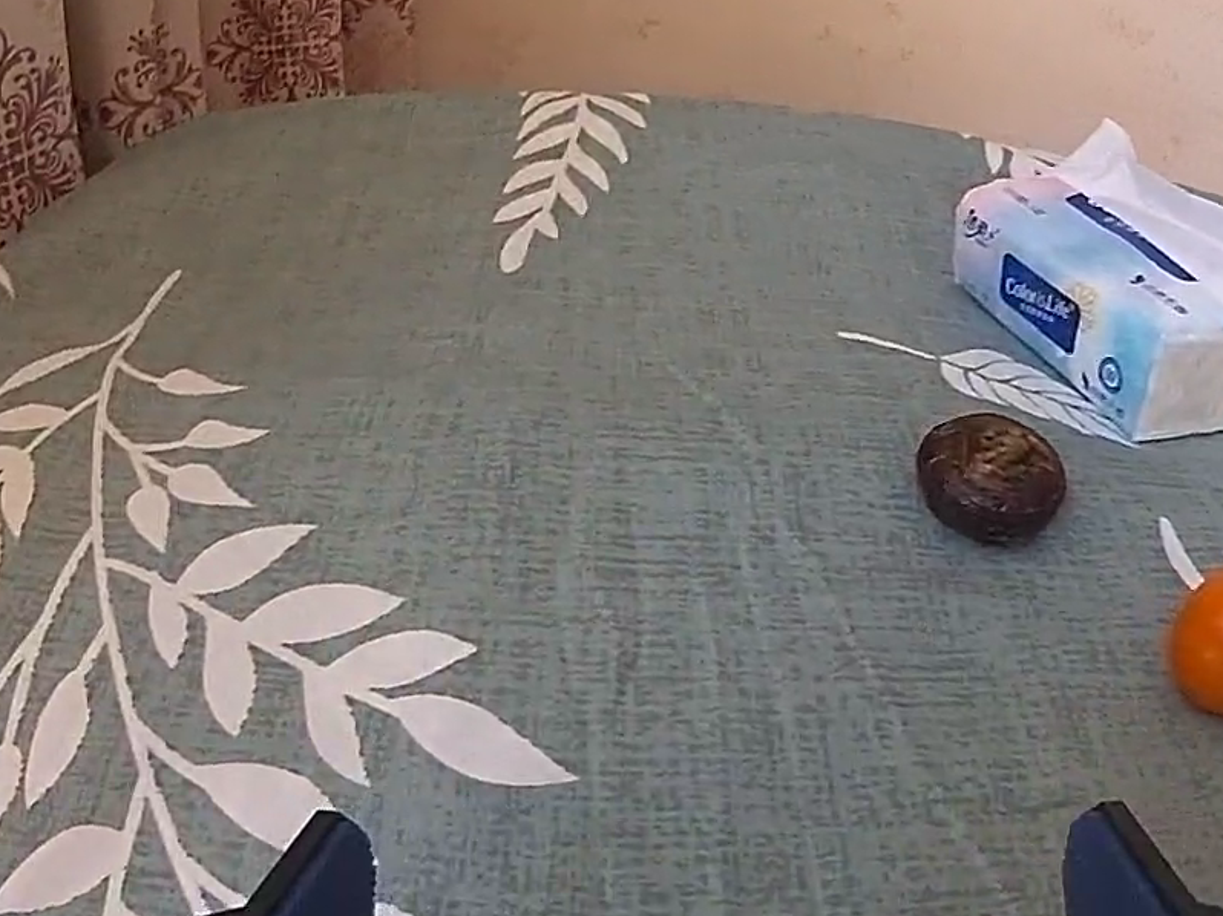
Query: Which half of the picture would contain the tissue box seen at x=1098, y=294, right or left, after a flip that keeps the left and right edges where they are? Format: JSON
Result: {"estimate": "right"}
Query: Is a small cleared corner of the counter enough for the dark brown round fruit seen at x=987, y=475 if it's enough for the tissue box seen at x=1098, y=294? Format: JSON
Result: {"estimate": "yes"}
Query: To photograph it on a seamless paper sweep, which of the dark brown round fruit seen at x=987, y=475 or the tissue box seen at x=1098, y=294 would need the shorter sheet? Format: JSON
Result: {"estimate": "the dark brown round fruit"}
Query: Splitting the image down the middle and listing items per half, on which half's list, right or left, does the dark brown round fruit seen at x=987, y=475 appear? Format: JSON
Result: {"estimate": "right"}
